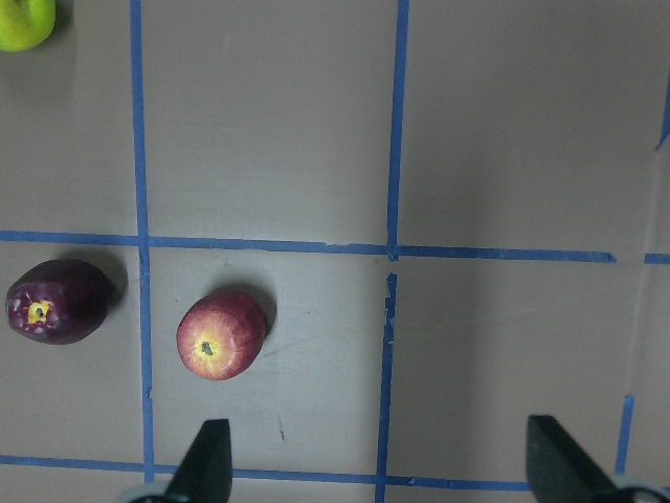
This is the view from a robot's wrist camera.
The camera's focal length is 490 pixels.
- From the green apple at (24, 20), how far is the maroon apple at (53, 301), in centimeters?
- 23.3 cm.
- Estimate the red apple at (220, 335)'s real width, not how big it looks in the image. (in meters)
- 0.083 m.
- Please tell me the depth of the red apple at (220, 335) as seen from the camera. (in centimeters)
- 41.5 cm.
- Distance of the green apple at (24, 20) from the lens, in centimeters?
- 39.8 cm.
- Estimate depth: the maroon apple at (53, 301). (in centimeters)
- 40.7 cm.
